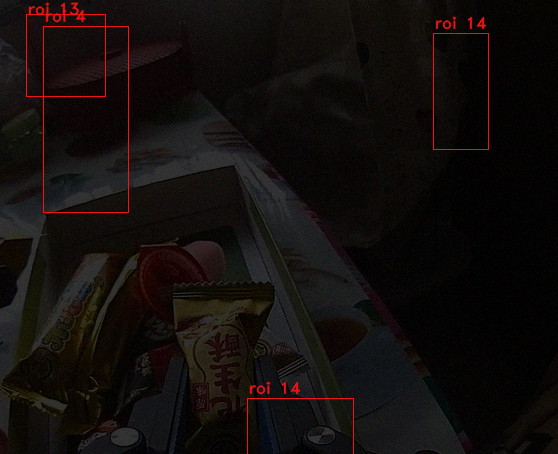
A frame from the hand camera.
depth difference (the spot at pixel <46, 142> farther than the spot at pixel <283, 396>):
284mm
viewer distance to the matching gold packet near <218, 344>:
109mm
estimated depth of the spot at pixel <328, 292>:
211mm
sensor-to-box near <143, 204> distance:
247mm
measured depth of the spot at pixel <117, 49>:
450mm
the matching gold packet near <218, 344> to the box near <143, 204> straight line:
168mm
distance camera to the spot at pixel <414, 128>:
552mm
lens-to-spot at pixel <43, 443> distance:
127mm
